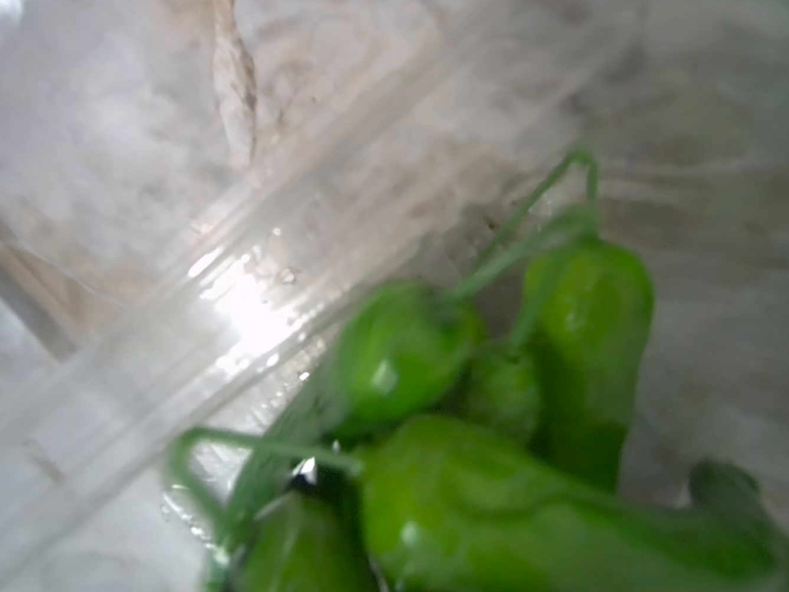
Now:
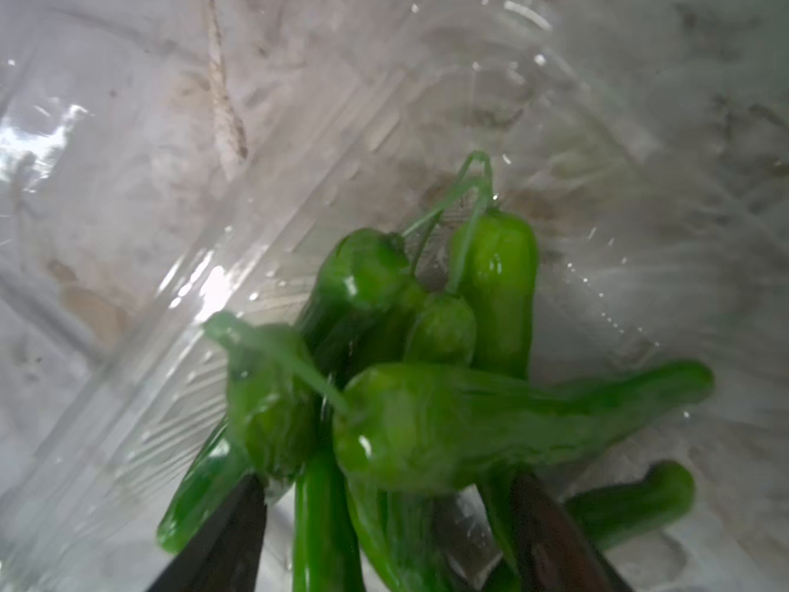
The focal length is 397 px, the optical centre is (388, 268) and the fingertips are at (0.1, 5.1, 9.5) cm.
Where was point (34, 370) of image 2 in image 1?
out of view
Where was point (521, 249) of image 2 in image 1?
[630, 295]
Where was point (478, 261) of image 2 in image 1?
[560, 305]
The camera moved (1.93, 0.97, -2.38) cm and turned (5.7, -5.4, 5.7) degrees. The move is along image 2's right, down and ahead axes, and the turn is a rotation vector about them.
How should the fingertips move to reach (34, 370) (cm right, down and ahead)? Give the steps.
In image 1: out of view, so can't triangulate
Estimated depth ≈ 14.8 cm
Right of the camera ≈ -13.2 cm
Down from the camera ≈ 3.5 cm
From the fingertips = (right, down, depth) − fingertips = (-13.2, 3.5, 14.8) − (0.1, 5.1, 9.5) = (-13.3, -1.6, 5.3) cm
Between the fingers? no
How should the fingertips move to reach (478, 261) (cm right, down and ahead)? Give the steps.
In image 1: (560, 305)
Lens distortion: small
With the camera's turn undone = (560, 305) rotated by (-5.7, 5.4, -5.7) degrees = (614, 328)
Parallax in x = 614 − 478 = 136 px
Pixels from centre = 614 − 388 = 226 px
Depth = (focal length × move right − pixels from centre × move ahead) ÷ parallax = (397 × 1.93 − 226 × (-2.38)) ÷ 136 = (766.21 − (-537.88)) ÷ 136 = 1304.09 ÷ 136 = 9.6 cm
Right of the camera = (x − centre x) × depth ÷ focal length = (478 − 388) × 9.6 ÷ 397 = 2.2 cm
Down from the camera = (y − centre y) × depth ÷ focal length = (261 − 268) × 9.6 ÷ 397 = -0.2 cm
From the fingertips = (right, down, depth) − fingertips = (2.2, -0.2, 9.6) − (0.1, 5.1, 9.5) = (2.1, -5.3, 0.1) cm
Between the fingers? no
